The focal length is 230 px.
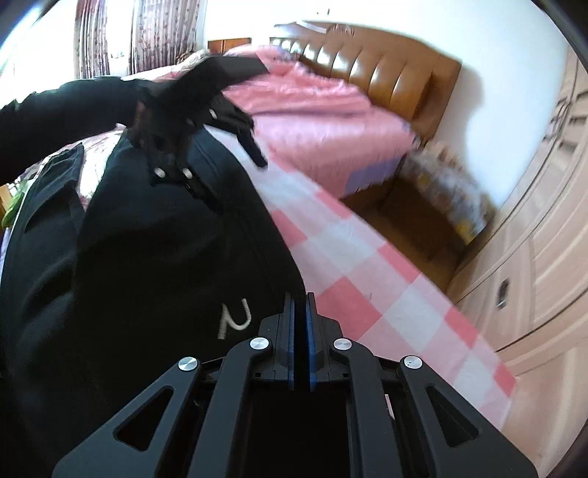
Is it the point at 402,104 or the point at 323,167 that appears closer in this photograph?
the point at 323,167

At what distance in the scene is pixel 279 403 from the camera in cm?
12.9

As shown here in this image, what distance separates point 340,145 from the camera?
2.416ft

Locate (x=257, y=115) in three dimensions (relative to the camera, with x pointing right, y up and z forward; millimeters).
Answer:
(-145, 487, 748)

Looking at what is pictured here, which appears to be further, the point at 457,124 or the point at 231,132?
the point at 457,124

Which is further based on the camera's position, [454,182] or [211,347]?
[454,182]

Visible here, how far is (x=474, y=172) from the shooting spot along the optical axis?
1056mm

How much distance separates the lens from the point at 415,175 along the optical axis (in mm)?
1037

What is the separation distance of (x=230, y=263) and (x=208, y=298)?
0.040m

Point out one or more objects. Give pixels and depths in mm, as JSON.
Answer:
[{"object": "brown headboard", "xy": [386, 74], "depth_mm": 1035}, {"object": "pink bed", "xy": [323, 110], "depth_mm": 881}, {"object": "pants", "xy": [147, 257], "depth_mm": 186}, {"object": "checked cloth", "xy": [386, 294], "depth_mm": 219}]

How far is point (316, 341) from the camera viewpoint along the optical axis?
8.1cm

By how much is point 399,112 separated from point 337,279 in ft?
4.385

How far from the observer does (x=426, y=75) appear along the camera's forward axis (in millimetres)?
877

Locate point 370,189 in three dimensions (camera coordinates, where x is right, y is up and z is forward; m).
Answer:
(0.364, 0.269, 1.052)

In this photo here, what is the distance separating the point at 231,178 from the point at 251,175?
86 mm

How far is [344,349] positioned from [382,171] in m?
1.064

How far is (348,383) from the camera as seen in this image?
6.2 cm

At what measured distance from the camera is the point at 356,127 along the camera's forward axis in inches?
33.67
